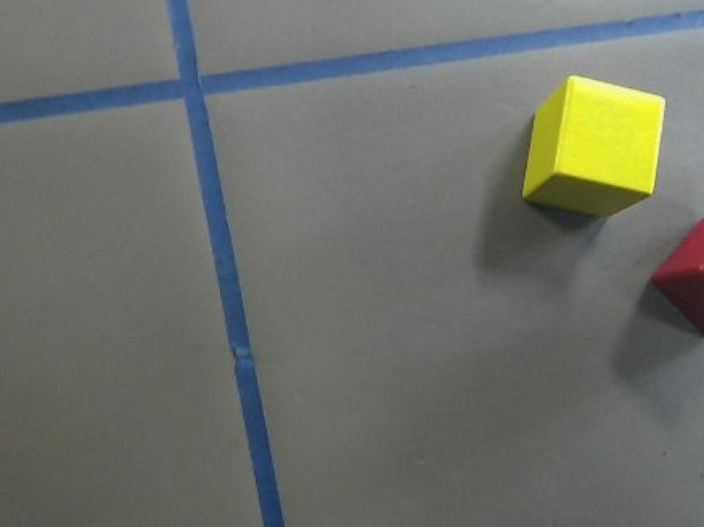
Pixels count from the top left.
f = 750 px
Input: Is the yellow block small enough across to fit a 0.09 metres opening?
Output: Yep
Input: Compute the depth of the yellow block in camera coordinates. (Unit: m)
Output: Approximately 0.347 metres.
